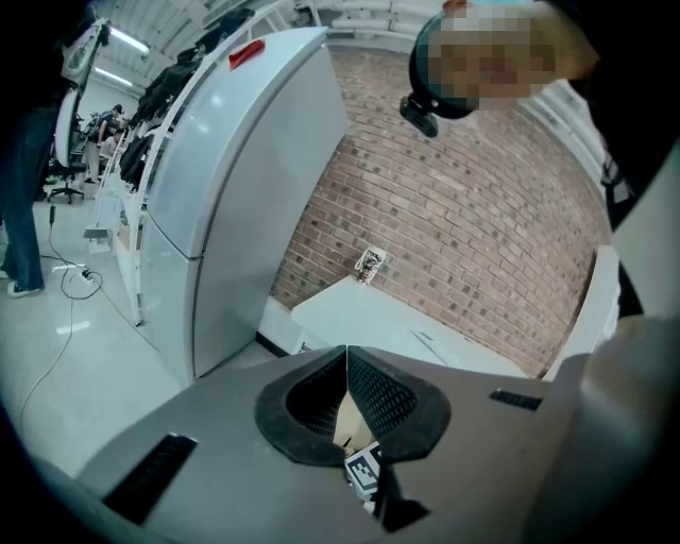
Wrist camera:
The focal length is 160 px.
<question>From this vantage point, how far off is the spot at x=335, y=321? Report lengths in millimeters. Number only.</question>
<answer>331</answer>
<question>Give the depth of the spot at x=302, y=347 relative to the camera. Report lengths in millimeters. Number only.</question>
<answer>343</answer>
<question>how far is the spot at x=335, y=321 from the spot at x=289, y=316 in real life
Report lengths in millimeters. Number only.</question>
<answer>728</answer>
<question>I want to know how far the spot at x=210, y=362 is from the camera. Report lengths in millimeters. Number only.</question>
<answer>597</answer>
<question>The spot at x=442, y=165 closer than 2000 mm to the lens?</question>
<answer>Yes</answer>
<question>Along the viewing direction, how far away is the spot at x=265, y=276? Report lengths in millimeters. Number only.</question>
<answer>770</answer>
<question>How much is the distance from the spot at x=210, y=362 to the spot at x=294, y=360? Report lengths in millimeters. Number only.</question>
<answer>916</answer>
